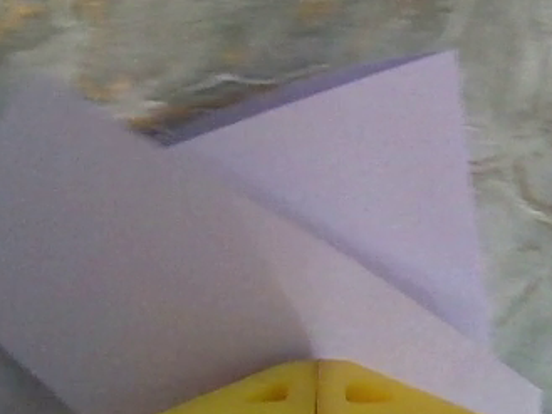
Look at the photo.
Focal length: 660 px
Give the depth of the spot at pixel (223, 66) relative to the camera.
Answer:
86 mm
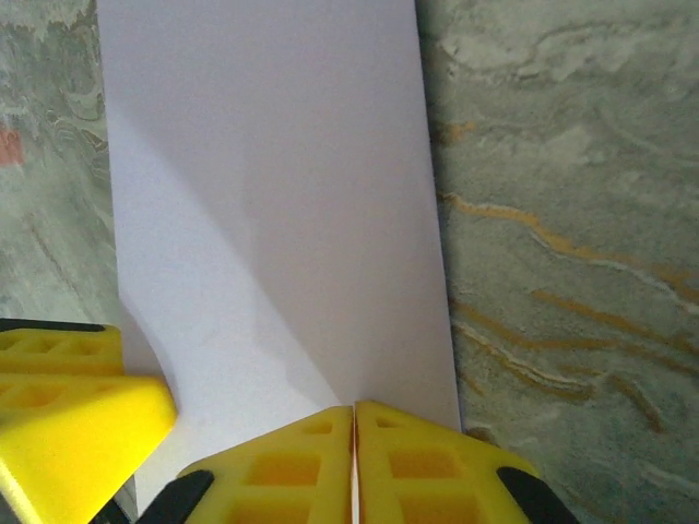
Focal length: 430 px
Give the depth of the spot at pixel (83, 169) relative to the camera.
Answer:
186 mm
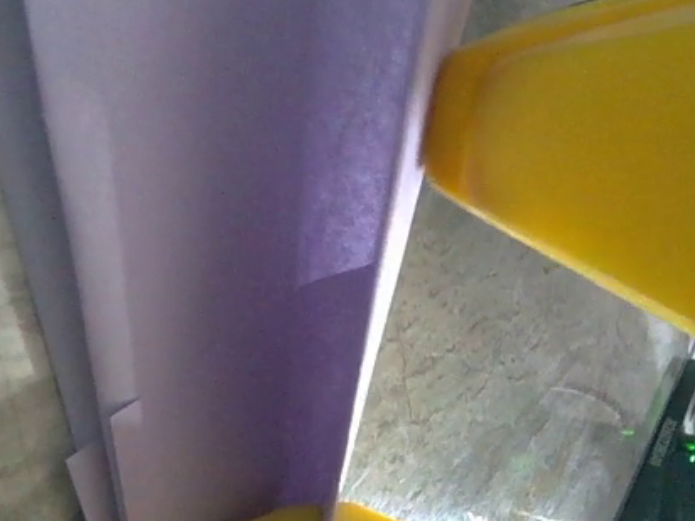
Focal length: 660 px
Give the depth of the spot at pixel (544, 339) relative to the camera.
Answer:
188 mm
